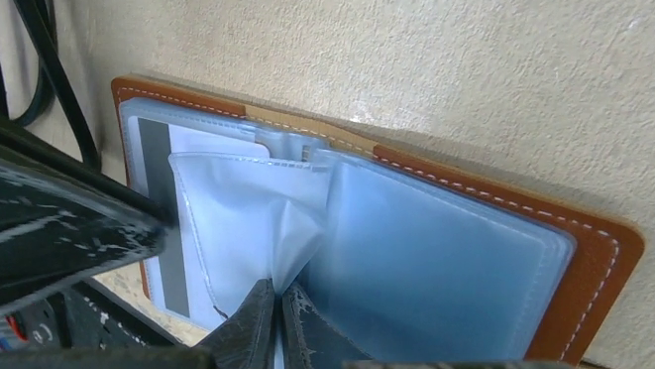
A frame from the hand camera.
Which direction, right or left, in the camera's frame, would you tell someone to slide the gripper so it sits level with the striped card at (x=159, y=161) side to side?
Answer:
left
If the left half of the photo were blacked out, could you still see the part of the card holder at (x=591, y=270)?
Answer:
yes
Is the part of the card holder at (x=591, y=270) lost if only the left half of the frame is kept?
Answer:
yes
